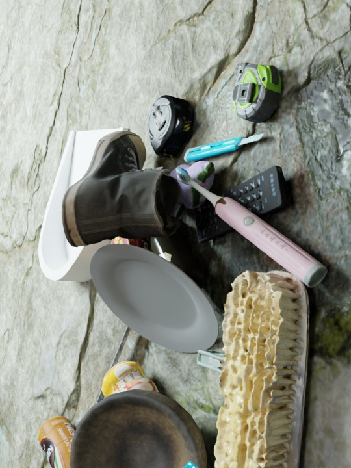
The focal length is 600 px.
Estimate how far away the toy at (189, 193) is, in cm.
74.9
